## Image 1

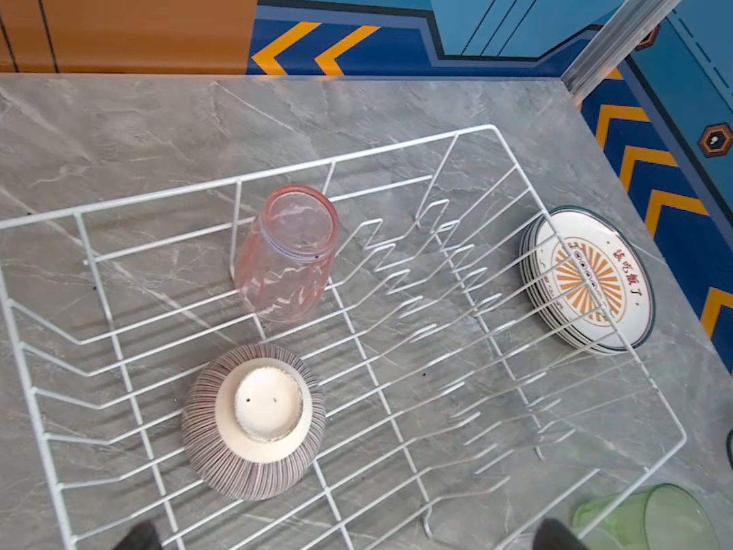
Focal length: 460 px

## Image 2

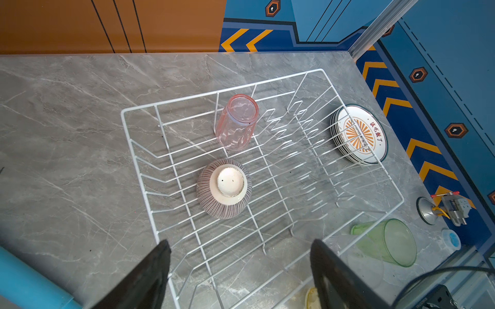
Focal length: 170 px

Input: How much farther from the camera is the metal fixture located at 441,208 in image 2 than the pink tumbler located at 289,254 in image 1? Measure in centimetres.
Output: 14.7 centimetres.
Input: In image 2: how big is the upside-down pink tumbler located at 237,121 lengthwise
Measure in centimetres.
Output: Around 11.5 centimetres.
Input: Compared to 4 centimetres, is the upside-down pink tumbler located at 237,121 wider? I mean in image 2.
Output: Yes.
